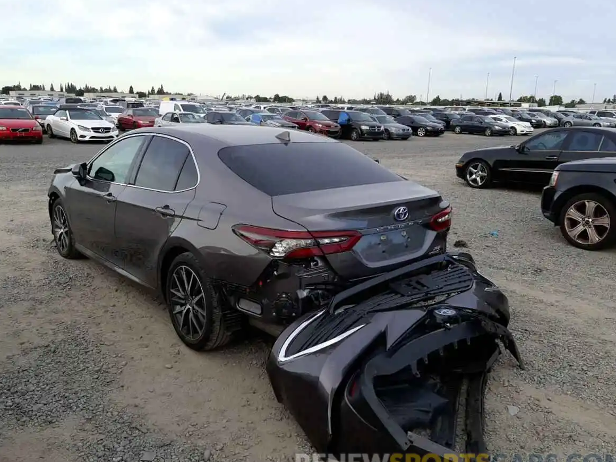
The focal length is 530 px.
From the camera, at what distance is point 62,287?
523 centimetres

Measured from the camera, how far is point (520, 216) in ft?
29.4

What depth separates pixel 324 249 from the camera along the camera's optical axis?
3.19m

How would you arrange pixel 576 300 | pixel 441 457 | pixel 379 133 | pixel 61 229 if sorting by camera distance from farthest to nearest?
pixel 379 133 → pixel 61 229 → pixel 576 300 → pixel 441 457

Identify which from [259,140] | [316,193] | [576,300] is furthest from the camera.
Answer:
[576,300]

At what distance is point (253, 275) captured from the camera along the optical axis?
3325 millimetres

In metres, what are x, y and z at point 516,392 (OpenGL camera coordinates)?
(1.39, -1.07, -3.51)

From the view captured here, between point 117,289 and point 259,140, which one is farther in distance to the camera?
point 117,289

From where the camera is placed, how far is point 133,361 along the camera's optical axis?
152 inches

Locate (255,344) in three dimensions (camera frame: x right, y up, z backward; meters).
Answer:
(-0.41, -0.90, -4.16)

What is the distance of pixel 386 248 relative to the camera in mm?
3481

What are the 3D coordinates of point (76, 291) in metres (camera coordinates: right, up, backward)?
(-2.26, -0.59, -5.13)

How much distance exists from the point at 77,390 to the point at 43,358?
58cm

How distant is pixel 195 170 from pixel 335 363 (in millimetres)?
1923

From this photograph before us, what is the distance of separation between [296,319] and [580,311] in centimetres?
303

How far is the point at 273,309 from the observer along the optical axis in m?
3.30

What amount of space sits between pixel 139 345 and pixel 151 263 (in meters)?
0.65

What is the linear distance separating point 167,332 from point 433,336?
2309mm

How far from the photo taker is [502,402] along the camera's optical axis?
339 cm

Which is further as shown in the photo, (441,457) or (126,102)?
(126,102)

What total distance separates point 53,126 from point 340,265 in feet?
80.4

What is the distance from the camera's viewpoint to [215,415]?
325 cm

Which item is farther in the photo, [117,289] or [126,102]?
[126,102]
